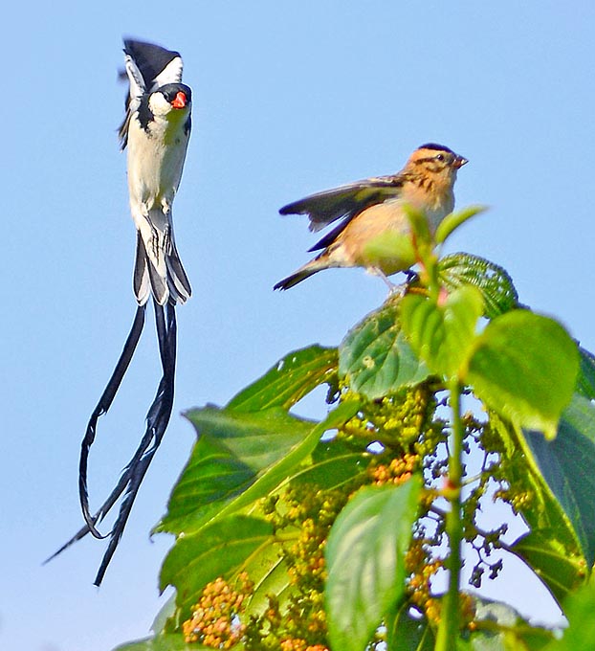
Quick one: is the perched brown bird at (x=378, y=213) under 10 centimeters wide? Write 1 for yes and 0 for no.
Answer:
1
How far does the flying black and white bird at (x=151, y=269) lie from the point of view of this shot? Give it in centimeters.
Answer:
About 88.4 centimeters from the camera.
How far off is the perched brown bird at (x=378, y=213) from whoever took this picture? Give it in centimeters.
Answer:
It's about 91.9 centimeters away.
